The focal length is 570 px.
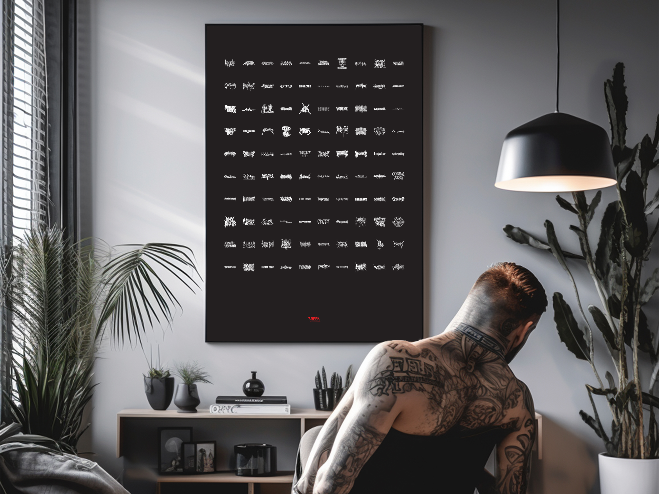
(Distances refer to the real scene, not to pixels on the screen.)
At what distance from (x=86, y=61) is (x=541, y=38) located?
9.26 feet

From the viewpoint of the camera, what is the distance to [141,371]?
3426 millimetres

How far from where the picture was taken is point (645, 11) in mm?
3529

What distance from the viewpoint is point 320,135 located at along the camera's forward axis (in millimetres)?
3465

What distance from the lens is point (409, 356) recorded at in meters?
1.44

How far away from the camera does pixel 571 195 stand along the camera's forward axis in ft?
11.4

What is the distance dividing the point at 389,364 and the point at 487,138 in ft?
8.00

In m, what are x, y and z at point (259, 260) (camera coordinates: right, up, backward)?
(-0.42, -0.08, -3.44)

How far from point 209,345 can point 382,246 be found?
121 centimetres

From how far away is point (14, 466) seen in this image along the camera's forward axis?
7.09 ft

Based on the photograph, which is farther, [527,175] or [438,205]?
[438,205]

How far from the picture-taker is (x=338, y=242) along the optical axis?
3441mm

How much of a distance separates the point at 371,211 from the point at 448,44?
1.15 meters

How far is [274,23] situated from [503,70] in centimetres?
145

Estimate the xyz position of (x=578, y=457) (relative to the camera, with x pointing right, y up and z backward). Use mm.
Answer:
(1490, -1261, -3389)

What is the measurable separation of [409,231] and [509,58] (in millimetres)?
1246

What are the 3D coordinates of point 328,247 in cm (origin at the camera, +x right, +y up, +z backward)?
(0, 0, -344)

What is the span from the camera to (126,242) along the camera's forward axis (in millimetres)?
3459

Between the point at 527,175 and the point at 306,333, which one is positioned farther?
the point at 306,333

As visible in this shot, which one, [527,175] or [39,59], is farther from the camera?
[39,59]

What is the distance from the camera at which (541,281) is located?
354 cm
